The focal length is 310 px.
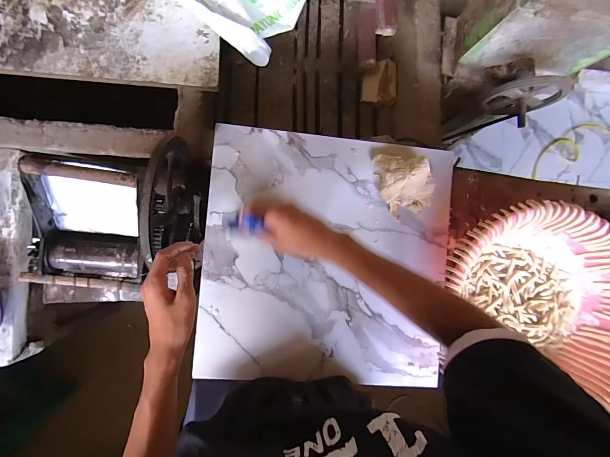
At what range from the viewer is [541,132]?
5.211ft

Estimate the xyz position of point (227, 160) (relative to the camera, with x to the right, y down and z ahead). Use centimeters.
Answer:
(-15.1, -13.3, 60.0)

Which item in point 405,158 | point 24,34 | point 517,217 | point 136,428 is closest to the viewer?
point 136,428

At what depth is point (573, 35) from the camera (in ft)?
2.320

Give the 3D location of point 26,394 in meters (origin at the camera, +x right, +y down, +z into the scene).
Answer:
(-1.112, 0.664, 1.226)

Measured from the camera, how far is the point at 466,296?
645 mm

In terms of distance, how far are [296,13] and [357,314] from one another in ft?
2.539

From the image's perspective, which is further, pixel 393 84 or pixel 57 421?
pixel 57 421

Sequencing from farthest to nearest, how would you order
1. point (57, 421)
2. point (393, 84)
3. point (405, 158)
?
1. point (57, 421)
2. point (393, 84)
3. point (405, 158)

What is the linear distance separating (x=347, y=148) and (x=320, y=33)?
0.640 meters

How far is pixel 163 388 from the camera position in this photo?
1.208ft

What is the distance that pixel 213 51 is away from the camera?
80.4 cm

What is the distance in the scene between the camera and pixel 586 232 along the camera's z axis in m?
0.590

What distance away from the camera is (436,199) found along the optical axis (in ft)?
2.102

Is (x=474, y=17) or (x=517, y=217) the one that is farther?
(x=474, y=17)

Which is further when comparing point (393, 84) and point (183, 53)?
point (393, 84)

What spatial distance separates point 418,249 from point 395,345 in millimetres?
204

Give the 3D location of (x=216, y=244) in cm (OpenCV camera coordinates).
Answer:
(-17.1, 3.1, 59.2)

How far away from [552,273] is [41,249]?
40.09 inches

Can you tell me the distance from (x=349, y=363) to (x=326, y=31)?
1.023 metres

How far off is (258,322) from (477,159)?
1476mm

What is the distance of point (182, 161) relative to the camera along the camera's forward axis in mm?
654

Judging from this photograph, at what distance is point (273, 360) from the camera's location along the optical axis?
60.2 centimetres
